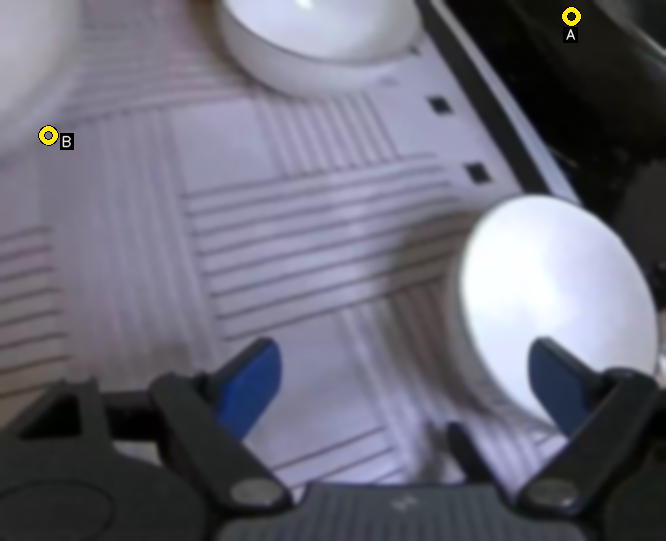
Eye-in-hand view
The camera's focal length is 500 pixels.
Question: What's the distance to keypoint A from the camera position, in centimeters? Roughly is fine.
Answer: 31 cm

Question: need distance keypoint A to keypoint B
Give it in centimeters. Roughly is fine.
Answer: 36 cm

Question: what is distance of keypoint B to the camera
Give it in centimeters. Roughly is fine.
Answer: 24 cm

